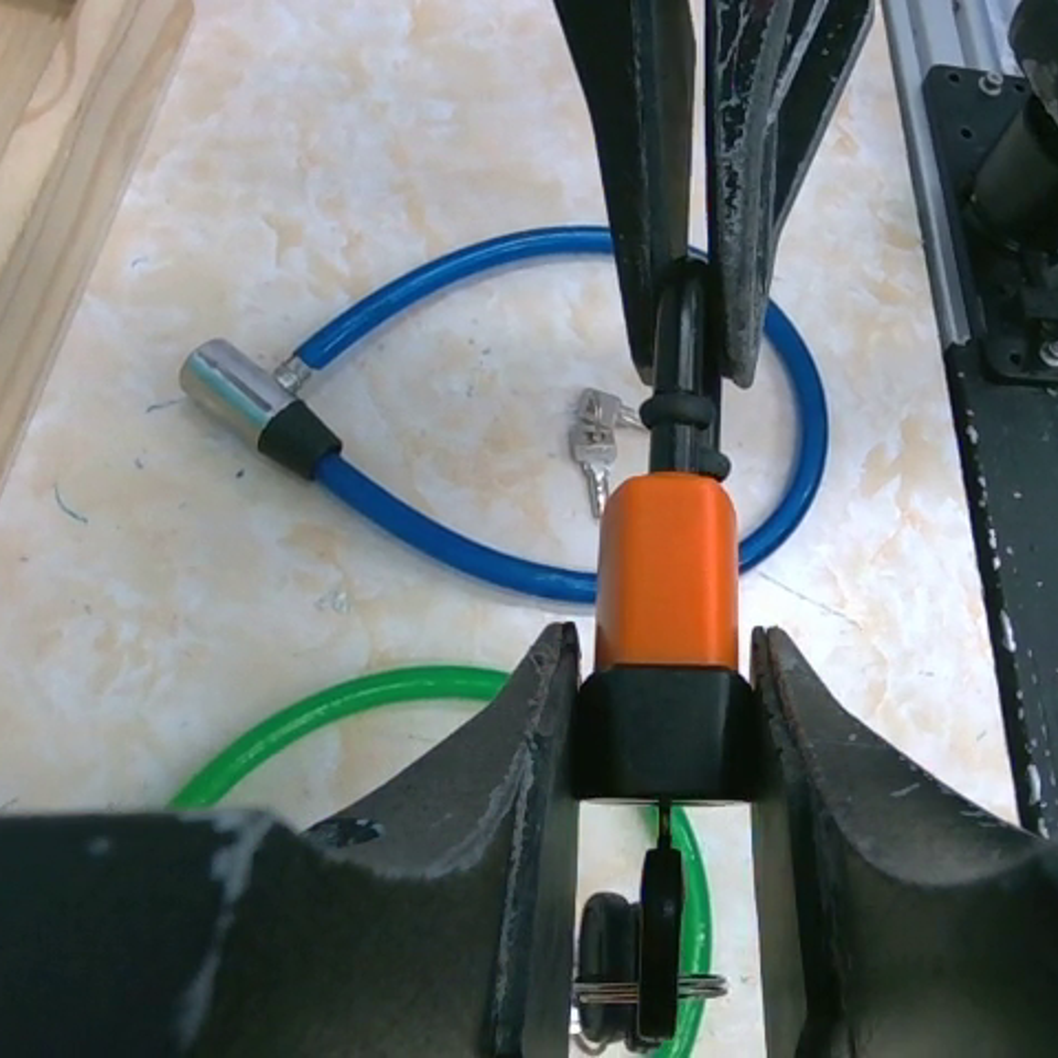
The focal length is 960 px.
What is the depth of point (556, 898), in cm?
9.1
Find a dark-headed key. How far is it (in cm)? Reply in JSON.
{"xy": [657, 948], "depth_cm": 11.9}
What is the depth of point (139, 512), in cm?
34.4
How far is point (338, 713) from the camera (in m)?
0.326
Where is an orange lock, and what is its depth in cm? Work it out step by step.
Position in the image: (668, 574)
Edge pixels: (667, 472), (667, 666)
Apparent size = 666 - 472 = 194 px
Actual size ≈ 2.5 cm
Distance from the camera = focal length × actual size / apparent size = 960 × 2.5 / 194 = 12.4 cm
